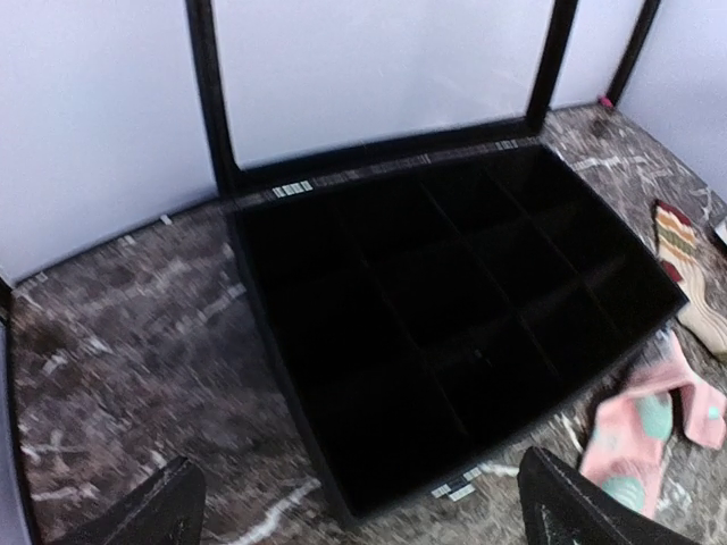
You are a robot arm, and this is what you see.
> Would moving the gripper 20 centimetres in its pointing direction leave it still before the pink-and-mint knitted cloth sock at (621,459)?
No.
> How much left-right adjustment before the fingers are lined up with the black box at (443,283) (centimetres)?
Right by 6.6 centimetres.
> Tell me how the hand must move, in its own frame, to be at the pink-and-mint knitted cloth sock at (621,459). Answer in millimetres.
Right by 221 millimetres, then down by 155 millimetres, then forward by 102 millimetres.
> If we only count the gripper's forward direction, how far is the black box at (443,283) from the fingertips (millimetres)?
About 207 millimetres.
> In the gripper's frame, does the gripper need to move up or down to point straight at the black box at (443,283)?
Down.
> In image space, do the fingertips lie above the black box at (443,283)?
No.
